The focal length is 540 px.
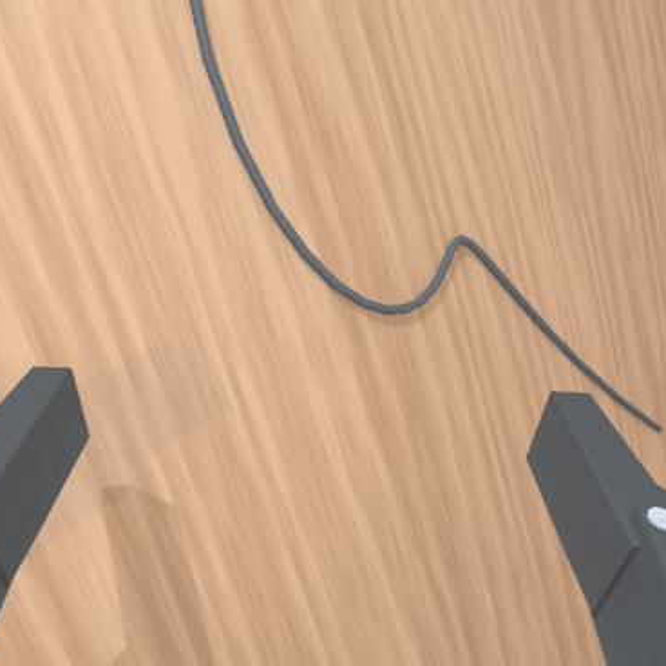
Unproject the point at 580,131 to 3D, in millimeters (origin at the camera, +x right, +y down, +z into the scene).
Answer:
(123, -100, 285)

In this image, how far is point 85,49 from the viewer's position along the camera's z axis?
151 mm

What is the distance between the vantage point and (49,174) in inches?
5.69

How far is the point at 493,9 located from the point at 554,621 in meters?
0.284

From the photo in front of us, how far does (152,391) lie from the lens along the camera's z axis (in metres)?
0.157

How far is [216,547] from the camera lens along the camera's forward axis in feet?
0.544

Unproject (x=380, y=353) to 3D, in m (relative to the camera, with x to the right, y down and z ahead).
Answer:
(0.018, 0.008, 0.206)

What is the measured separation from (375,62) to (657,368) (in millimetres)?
239

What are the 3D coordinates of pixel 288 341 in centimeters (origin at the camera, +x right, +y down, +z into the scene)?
(-1.5, 0.3, 18.4)

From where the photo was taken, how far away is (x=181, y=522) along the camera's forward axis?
16.0 centimetres

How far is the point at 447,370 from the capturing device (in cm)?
22.6

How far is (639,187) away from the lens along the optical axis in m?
0.316

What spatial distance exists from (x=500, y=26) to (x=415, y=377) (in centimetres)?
16.2

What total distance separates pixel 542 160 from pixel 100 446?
231 millimetres

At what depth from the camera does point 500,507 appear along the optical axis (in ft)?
0.794

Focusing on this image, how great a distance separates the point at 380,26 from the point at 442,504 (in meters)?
0.188

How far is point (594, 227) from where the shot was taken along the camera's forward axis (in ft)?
0.950

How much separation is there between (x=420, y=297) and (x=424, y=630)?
0.437 feet
